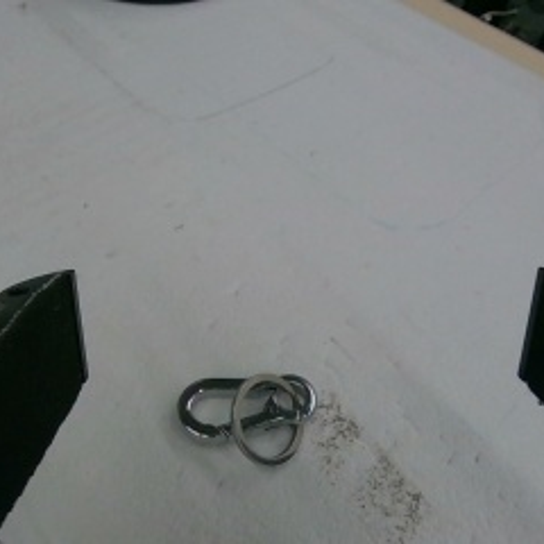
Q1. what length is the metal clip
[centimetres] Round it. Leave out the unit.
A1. 4

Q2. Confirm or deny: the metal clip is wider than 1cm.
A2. Yes.

